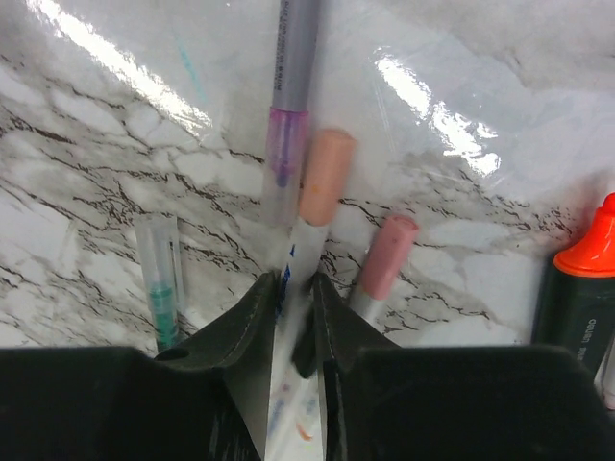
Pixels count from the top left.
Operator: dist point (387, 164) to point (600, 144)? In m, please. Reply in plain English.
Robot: My estimate is 0.069 m.
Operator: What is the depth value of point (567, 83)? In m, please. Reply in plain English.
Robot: Depth: 0.114 m.
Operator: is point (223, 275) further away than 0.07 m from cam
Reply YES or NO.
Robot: YES
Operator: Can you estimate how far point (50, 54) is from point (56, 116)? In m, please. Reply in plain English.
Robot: Around 0.019 m, point to point.
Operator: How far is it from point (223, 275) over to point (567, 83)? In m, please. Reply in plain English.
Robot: Somewhere around 0.135 m.
